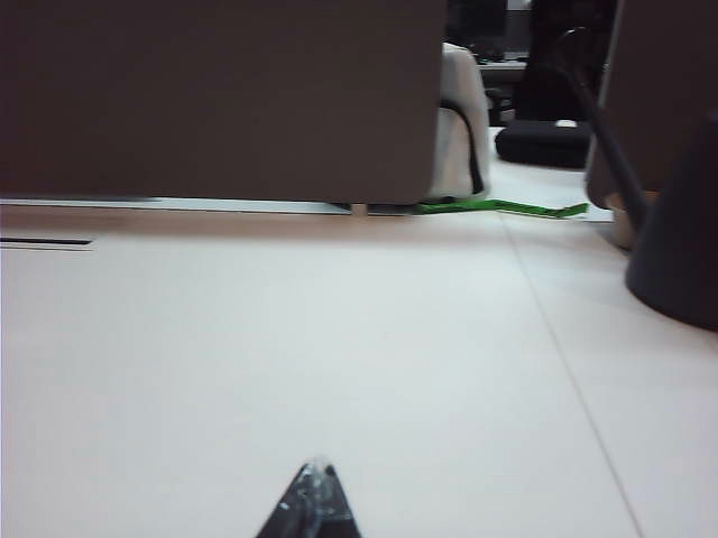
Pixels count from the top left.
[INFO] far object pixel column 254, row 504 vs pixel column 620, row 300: pixel column 620, row 300
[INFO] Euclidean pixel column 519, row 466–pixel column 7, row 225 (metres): 0.71
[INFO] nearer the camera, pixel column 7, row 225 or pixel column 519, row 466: pixel column 519, row 466
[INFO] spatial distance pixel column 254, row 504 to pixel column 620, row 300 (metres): 0.39
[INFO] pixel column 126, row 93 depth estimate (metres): 0.66
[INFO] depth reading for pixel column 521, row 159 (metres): 1.01
